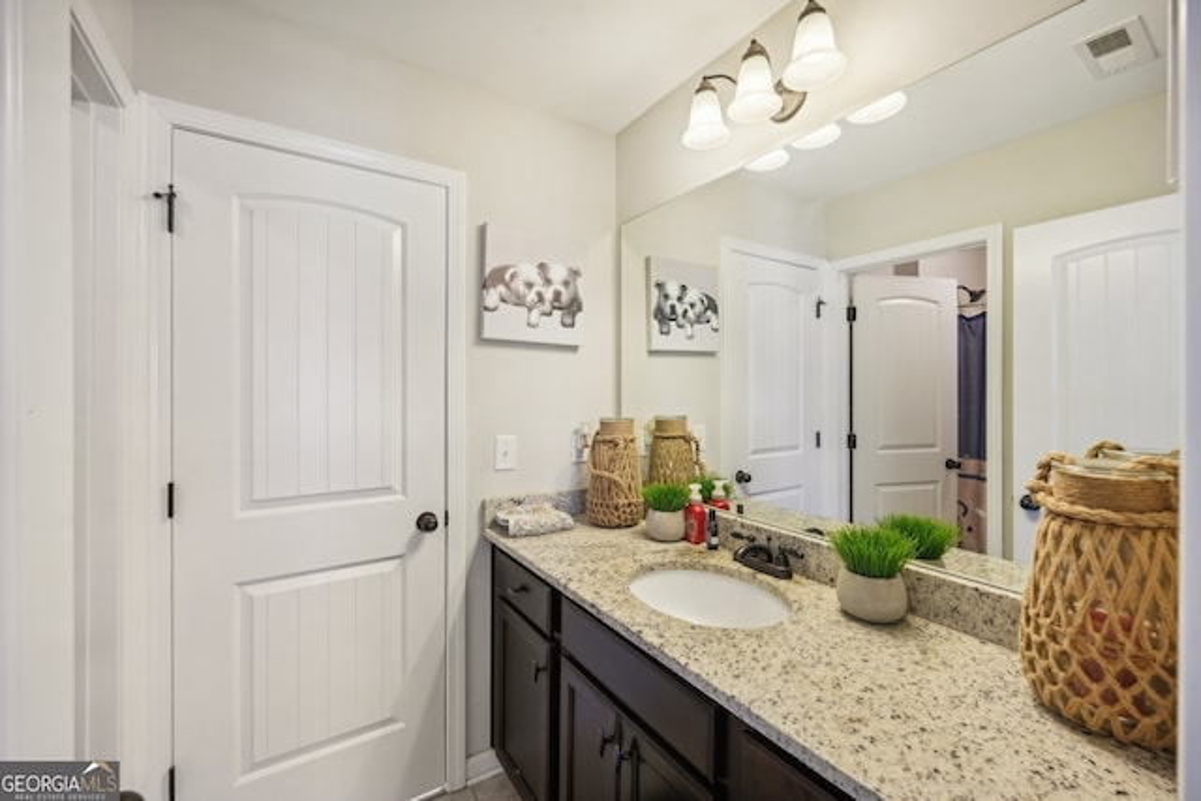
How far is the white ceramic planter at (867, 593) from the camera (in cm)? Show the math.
Endpoints: (836, 596), (908, 596)
Actual span ≈ 14.4 cm
Span in the image = 908 - 836 = 72 px
Focal length ≈ 510 px
Distance = focal length · actual span / span in the image = 510 · 14.4 / 72 = 102.0 cm
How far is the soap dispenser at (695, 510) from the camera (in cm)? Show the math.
Endpoints: (696, 483), (696, 544)
Actual span ≈ 19.4 cm
Span in the image = 544 - 483 = 61 px
Distance = focal length · actual span / span in the image = 510 · 19.4 / 61 = 162.2 cm
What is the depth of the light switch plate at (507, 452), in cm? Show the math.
Endpoints: (506, 434), (506, 471)
Actual span ≈ 13.0 cm
Span in the image = 471 - 434 = 37 px
Distance = focal length · actual span / span in the image = 510 · 13.0 / 37 = 179.2 cm
